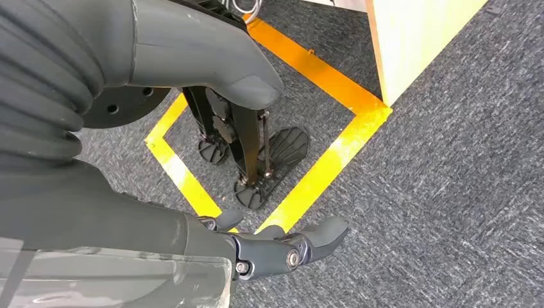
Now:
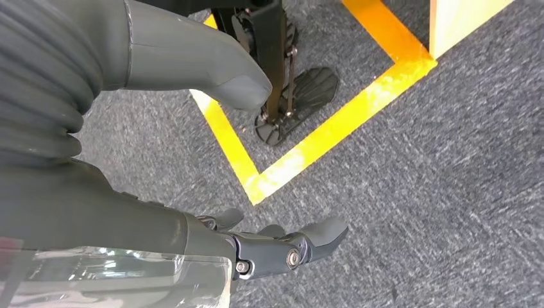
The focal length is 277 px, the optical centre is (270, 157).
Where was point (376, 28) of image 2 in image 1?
[333, 88]
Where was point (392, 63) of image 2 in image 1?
[354, 115]
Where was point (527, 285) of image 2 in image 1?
[538, 306]
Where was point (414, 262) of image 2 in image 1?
[425, 306]
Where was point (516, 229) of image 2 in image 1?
[508, 249]
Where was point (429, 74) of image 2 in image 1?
[388, 120]
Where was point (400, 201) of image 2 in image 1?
[393, 243]
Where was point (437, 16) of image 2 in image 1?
[383, 70]
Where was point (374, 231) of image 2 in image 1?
[375, 280]
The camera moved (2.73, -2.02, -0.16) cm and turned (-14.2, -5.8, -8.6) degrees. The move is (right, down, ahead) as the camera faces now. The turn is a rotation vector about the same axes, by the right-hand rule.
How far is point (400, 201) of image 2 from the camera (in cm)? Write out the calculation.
In image 1: (393, 243)
Lens distortion: small
With the camera's turn undone = (393, 243) rotated by (14.2, 5.8, 8.6) degrees = (411, 193)
Shift in x = 411 − 400 = 11 px
Pixels from centre = 411 − 270 = 141 px
Depth = (focal length × move right − pixels from centre × move ahead) / shift = (277 × 2.73 − 141 × (-0.16)) / 11 = (756.21 − (-22.56)) / 11 = 778.77 / 11 = 70.8 cm
